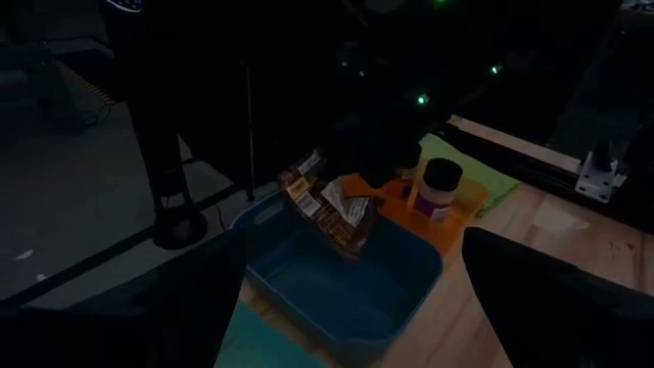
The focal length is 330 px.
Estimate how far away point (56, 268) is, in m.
1.359
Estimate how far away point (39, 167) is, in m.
1.904
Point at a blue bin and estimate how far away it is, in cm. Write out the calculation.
Location: (351, 301)
Opposite edges: (263, 200), (407, 322)
Apparent size = √((407 − 263)² + (322 − 200)²) = 189 px
Real size ≈ 21.2 cm
Distance from the camera = focal length × real size ÷ apparent size = 330 × 21.2 ÷ 189 = 37.0 cm
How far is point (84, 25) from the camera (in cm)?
359.9
